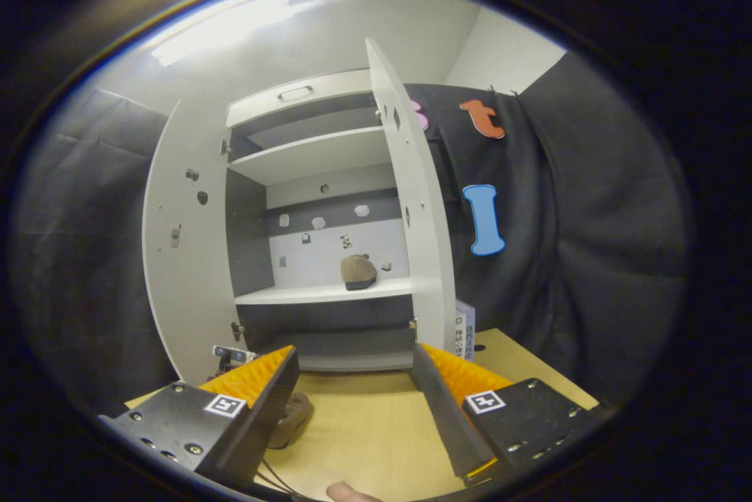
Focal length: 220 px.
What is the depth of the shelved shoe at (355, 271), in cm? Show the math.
True span ≈ 9.5 cm
Edges: (341, 273), (377, 270)
Span in the image = √((377 - 341)² + (273 - 270)²) = 36 px
Depth = focal length × true span / span in the image = 220 × 9.5 / 36 = 58.1 cm
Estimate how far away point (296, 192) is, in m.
0.781
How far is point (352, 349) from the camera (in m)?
0.566
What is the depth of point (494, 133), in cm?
73.2
